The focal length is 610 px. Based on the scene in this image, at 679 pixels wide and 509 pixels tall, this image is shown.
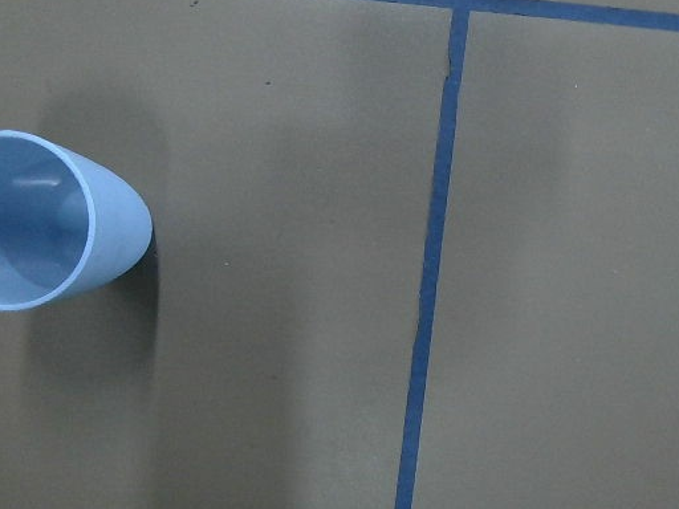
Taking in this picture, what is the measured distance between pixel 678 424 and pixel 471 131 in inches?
8.41

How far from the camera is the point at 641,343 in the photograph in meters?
0.358

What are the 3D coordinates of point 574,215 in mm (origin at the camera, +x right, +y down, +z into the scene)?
(140, -23, 359)

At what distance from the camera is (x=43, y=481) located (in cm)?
38.0

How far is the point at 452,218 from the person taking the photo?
363 millimetres

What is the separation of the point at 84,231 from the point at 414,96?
0.210 meters

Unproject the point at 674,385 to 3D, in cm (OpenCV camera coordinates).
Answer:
(19.9, 7.8, 35.8)

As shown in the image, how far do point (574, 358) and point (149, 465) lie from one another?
0.867ft

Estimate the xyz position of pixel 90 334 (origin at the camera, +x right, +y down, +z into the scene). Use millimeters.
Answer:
(-150, 49, 376)

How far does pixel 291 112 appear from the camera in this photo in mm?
367

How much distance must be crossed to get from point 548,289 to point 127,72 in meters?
0.283

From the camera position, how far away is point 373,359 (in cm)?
36.7

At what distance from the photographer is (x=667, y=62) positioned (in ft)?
1.164

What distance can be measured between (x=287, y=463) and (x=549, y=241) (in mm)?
206

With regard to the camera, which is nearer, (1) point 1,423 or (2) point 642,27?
(2) point 642,27

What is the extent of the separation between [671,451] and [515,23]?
271 millimetres

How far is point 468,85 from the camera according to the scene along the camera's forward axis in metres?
0.361

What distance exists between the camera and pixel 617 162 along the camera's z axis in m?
0.357

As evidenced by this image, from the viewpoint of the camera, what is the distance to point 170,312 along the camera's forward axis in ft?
1.225
